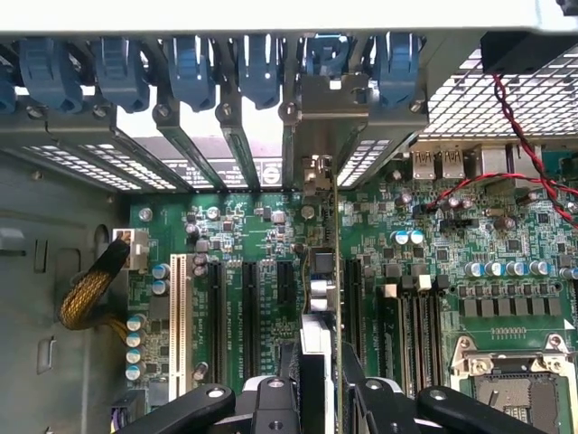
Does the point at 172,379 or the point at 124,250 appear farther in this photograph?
the point at 172,379

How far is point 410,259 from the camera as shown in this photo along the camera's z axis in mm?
220

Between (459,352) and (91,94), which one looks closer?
(91,94)

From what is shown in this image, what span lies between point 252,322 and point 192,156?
0.111 m

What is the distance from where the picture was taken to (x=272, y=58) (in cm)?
10.2

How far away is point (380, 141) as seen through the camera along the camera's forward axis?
0.429ft

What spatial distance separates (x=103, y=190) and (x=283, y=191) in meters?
0.105

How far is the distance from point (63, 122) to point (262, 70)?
6.7 cm

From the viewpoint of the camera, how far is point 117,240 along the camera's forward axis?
0.175 meters

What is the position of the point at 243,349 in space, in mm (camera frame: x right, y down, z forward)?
(-27, 77, 213)

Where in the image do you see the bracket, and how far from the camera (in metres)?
(333, 108), 0.113 metres

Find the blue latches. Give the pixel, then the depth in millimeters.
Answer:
(263,68), 101 millimeters

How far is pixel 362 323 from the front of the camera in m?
0.214

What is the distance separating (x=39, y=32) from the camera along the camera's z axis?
2.89 inches

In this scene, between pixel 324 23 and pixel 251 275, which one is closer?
pixel 324 23

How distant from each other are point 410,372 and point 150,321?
0.520ft

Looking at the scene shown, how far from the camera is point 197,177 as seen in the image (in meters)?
0.194

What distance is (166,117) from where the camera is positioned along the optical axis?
0.115 m

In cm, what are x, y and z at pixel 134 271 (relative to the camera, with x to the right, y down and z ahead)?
(-9.4, 3.1, 21.6)
